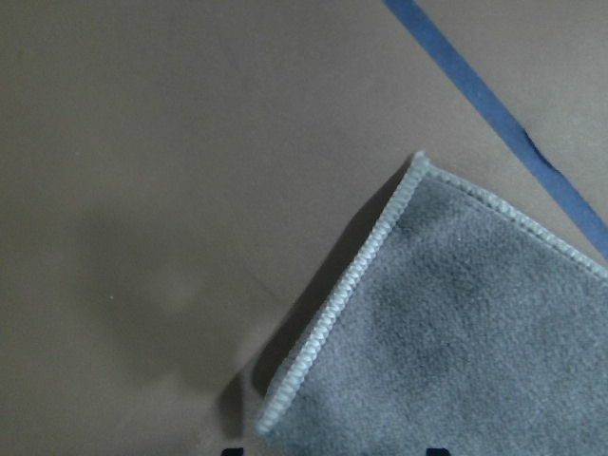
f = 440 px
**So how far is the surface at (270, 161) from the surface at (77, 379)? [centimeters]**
10.8 cm

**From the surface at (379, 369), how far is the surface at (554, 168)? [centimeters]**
11.0 cm

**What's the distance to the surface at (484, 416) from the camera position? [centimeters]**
17.7 cm

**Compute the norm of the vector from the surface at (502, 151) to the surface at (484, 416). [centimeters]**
10.8 cm

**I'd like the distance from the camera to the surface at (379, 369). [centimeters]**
17.2 cm

